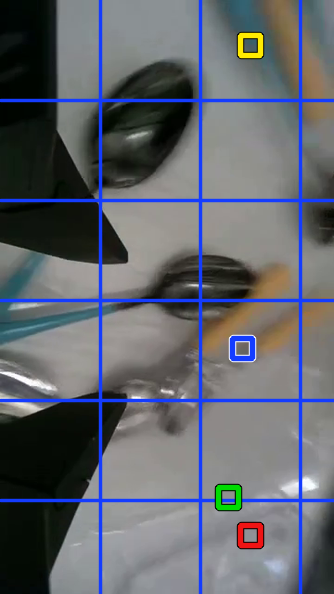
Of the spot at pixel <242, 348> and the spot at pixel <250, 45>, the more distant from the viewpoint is the spot at pixel <242, 348>.
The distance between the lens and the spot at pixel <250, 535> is 326 mm.
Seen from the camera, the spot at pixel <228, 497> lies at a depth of 290 mm.
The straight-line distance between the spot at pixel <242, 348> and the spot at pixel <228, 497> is 160 mm.
